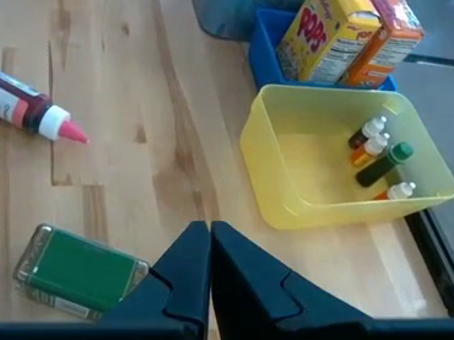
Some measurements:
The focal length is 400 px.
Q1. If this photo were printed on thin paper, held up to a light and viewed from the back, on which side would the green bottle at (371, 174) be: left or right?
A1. left

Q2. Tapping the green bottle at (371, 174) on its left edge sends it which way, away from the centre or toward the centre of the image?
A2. away from the centre

